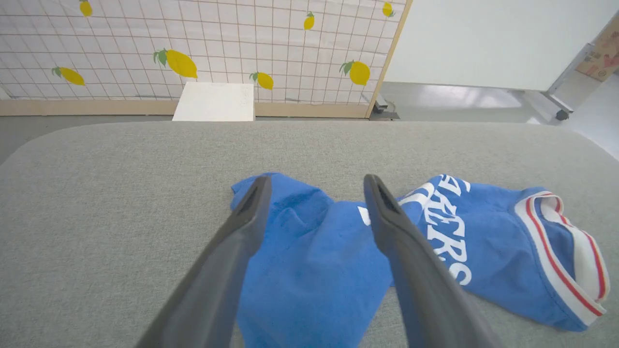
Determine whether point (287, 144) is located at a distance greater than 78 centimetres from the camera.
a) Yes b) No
b)
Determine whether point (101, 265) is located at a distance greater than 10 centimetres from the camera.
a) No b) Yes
b)
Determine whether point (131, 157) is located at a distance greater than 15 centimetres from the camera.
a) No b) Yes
b)
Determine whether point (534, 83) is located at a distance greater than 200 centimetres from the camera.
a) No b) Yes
a)
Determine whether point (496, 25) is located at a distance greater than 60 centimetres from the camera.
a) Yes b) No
a)
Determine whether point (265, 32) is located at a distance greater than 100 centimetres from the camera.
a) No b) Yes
a)
